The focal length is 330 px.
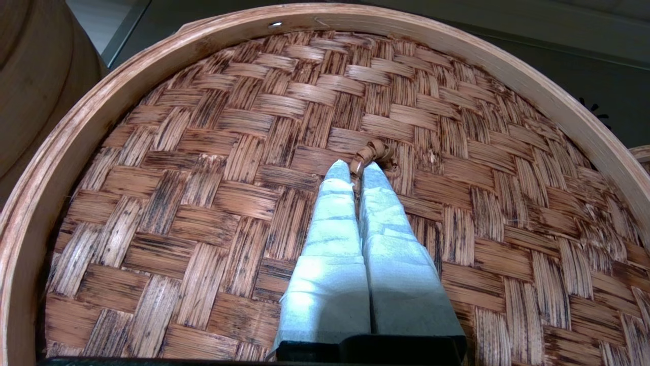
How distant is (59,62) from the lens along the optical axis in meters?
0.165

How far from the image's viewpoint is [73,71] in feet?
0.584
